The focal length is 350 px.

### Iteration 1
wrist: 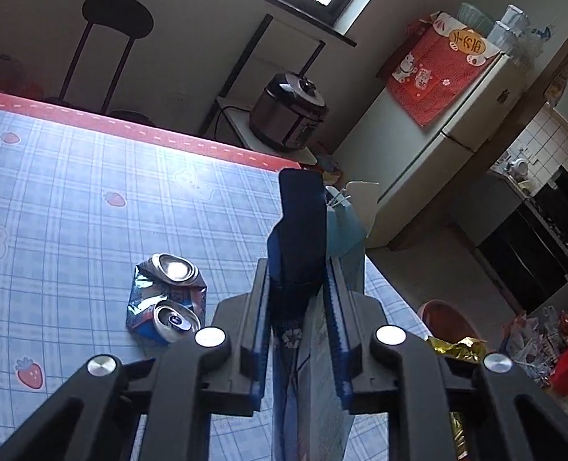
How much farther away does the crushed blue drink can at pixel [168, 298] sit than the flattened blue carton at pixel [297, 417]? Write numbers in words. Twenty-six centimetres
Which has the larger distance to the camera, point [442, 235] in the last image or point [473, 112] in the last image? Point [442, 235] in the last image

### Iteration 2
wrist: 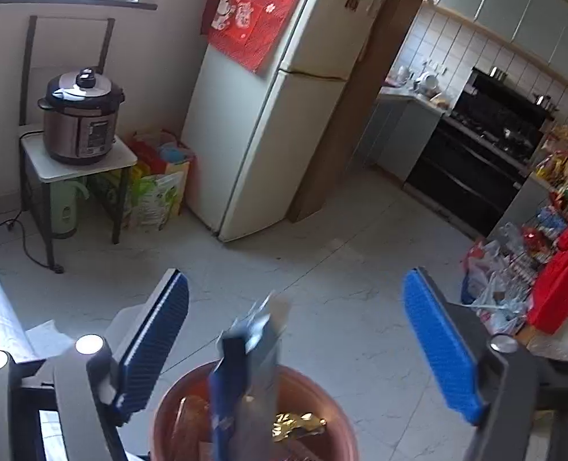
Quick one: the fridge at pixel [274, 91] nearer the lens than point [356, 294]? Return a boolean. True
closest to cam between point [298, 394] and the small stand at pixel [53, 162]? Point [298, 394]
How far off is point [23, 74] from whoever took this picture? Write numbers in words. Ninety-four centimetres

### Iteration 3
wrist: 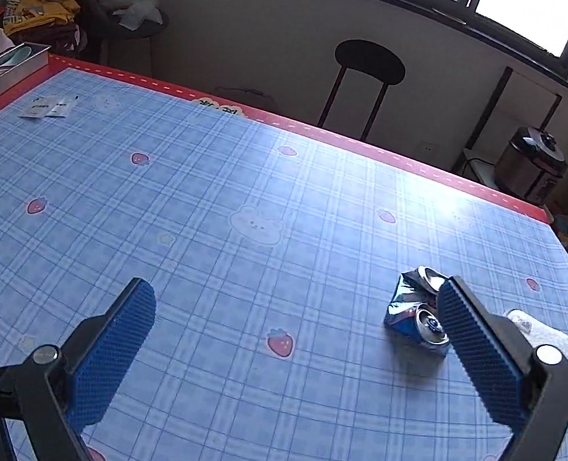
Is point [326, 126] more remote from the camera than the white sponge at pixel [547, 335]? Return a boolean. True
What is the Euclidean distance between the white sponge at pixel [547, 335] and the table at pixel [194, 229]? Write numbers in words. Forty-eight centimetres
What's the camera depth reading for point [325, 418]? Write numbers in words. Twenty-eight centimetres
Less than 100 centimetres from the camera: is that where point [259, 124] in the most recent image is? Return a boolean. True
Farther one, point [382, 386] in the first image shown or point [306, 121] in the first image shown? Point [306, 121] in the first image shown

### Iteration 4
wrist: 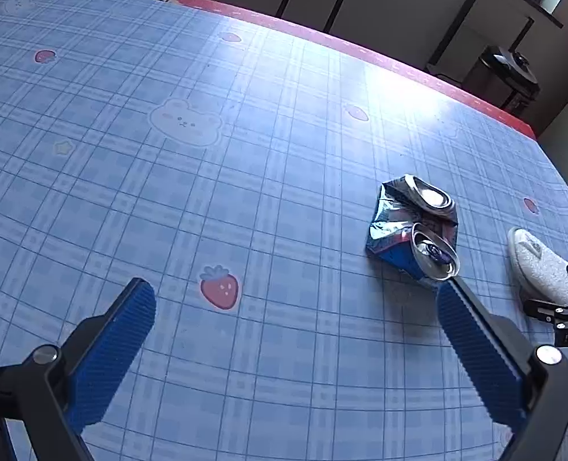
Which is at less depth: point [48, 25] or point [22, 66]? Point [22, 66]

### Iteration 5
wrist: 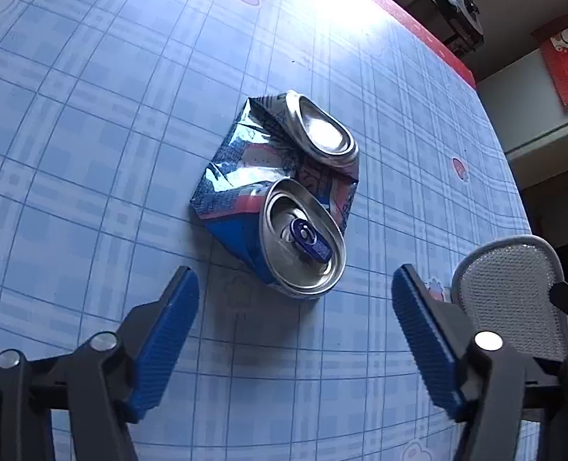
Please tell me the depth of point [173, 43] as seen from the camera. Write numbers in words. Seventeen centimetres
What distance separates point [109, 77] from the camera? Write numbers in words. Fifteen centimetres
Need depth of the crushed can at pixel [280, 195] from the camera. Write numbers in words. Sixteen centimetres
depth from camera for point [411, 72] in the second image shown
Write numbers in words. Two hundred ninety-nine centimetres

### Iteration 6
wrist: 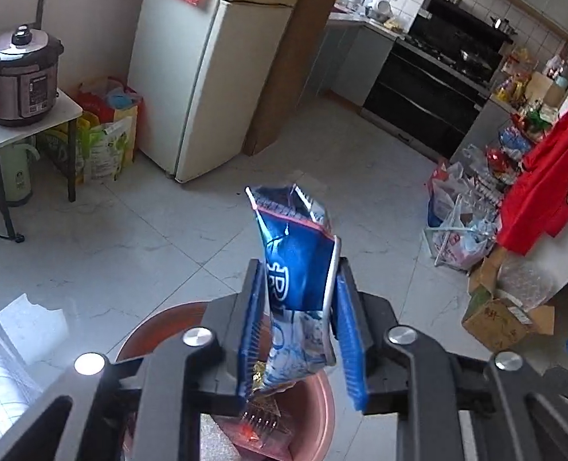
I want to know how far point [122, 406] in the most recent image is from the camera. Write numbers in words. Seven centimetres
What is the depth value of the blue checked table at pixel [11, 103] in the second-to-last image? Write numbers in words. Twelve centimetres
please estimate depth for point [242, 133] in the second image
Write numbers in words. One hundred thirty-nine centimetres
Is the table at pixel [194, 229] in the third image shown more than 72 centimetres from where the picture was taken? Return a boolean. False
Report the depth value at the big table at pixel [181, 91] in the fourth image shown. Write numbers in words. Thirty-one centimetres
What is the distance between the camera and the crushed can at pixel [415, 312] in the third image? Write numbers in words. Thirty-four centimetres
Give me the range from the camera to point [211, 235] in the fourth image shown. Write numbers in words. Twenty-four centimetres
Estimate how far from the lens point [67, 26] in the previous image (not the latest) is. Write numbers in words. Fourteen centimetres
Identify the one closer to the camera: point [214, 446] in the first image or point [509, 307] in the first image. Point [214, 446] in the first image
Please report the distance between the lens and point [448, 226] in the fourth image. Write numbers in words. Thirty-one centimetres
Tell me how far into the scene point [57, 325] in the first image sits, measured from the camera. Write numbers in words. Twenty-eight centimetres
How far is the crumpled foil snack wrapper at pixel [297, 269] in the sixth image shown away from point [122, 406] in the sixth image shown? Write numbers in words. Seven centimetres
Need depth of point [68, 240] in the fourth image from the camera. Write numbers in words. Twenty centimetres
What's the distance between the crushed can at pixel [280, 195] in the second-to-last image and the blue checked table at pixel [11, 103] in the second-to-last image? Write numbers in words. Thirteen centimetres
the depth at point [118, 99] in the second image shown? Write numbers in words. One hundred three centimetres
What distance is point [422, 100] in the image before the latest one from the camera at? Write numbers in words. Thirty-three centimetres
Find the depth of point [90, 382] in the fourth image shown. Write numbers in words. Seven centimetres
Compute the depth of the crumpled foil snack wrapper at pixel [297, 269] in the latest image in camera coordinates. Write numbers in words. Eleven centimetres
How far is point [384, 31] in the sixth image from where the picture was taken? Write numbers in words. Two hundred forty-eight centimetres
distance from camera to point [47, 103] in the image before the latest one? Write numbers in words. Thirteen centimetres
